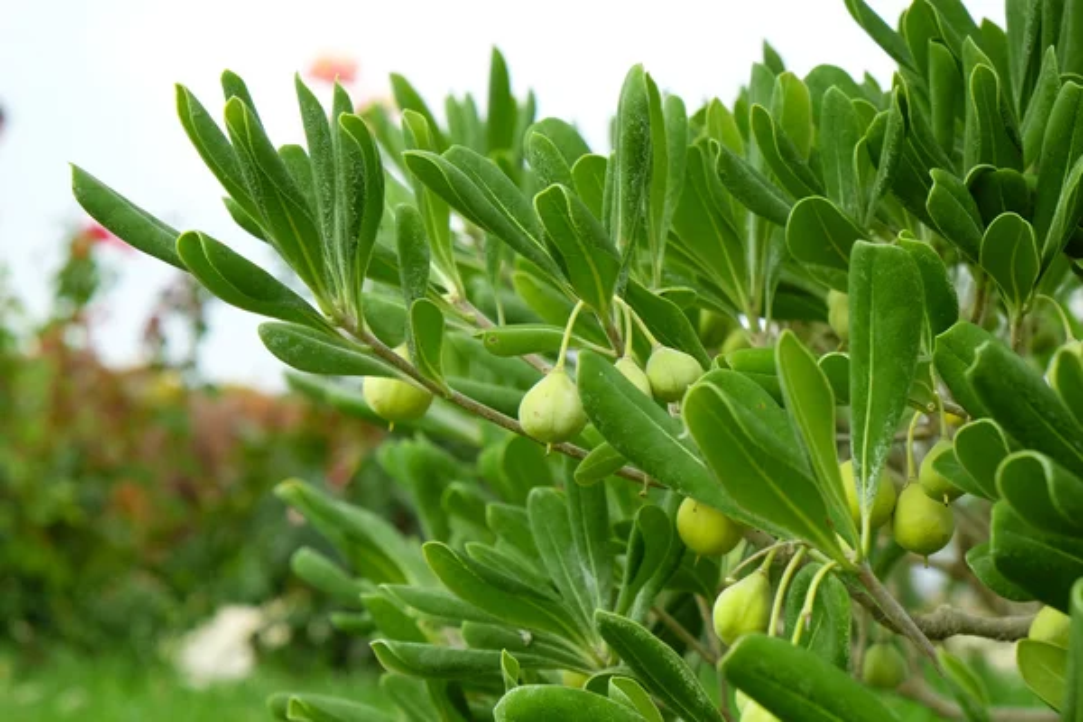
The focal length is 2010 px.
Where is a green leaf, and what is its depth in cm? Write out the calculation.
Position in the image: (879, 358)
Endpoints: (865, 542), (890, 246)
Size in pixels = √((890 - 865)² + (542 - 246)²) = 297 px
True size ≈ 5.7 cm
Distance from the camera = focal length × true size / size in pixels = 2010 × 5.7 / 297 = 38.6 cm
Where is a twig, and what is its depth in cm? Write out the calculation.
Position in the image: (477, 405)
Endpoints: (347, 329), (657, 484)
Size in pixels = √((657 - 347)² + (484 - 329)²) = 347 px
True size ≈ 7.8 cm
Distance from the camera = focal length × true size / size in pixels = 2010 × 7.8 / 347 = 45.2 cm
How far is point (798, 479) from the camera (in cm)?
37.4
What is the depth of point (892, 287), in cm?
38.2
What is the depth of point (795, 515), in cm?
37.7
